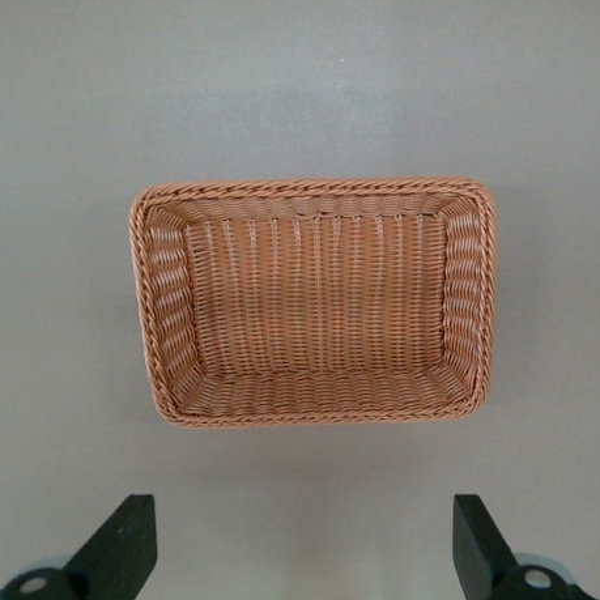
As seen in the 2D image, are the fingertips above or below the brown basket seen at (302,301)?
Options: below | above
below
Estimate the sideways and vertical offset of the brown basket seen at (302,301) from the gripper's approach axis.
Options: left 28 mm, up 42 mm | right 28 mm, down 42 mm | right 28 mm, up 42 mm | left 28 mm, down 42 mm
left 28 mm, up 42 mm
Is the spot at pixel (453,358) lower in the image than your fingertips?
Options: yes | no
no
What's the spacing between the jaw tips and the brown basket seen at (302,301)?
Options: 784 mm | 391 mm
391 mm
